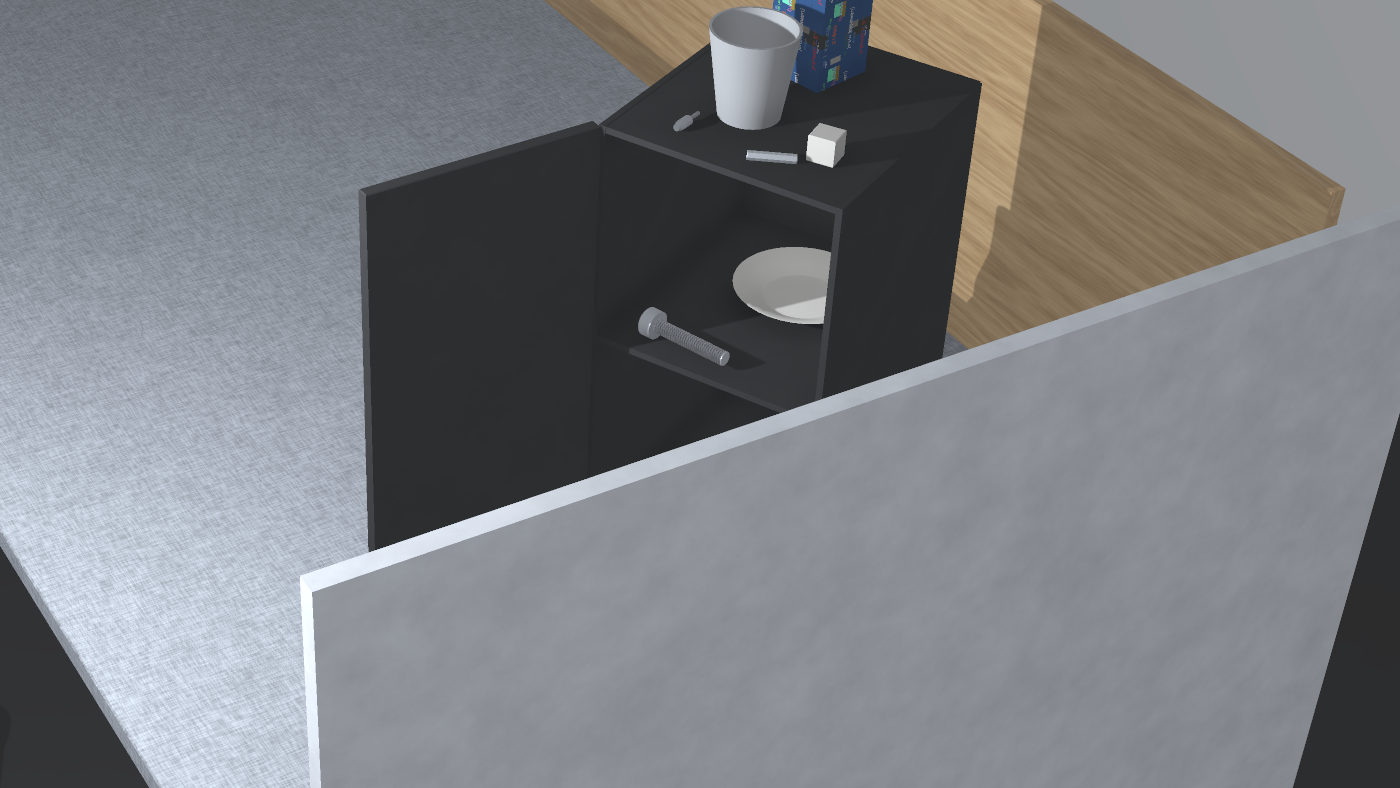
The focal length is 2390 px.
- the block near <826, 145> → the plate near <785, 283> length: 0.31 meters
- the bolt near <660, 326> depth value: 2.44 meters
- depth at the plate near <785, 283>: 2.54 meters
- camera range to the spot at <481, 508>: 2.49 meters
